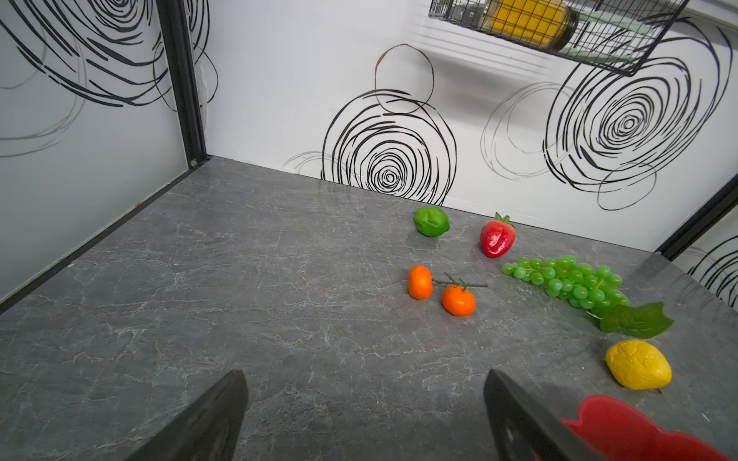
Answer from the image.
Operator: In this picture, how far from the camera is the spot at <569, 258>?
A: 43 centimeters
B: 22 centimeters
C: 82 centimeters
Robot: A
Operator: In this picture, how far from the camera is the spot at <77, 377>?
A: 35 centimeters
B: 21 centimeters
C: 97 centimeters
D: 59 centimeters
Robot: B
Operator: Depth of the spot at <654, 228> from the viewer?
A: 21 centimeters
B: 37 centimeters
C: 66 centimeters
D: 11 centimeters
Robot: C
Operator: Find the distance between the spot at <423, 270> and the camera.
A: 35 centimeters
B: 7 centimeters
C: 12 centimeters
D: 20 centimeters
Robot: A
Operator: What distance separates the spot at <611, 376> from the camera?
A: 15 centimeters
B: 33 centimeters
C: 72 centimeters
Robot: B
